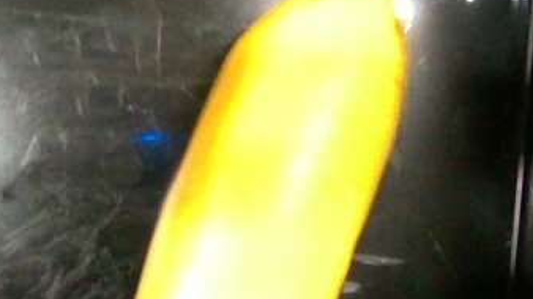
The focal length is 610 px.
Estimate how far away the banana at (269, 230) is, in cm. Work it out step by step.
True size ≈ 3.6 cm
Endpoints: (165, 199), (351, 255)
Size in the image = √((351 - 165)² + (255 - 199)²) = 194 px
Distance from the camera = focal length × true size / size in the image = 610 × 3.6 / 194 = 11.3 cm
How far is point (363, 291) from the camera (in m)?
0.15
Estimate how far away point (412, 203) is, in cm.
14.8
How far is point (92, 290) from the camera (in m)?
0.14
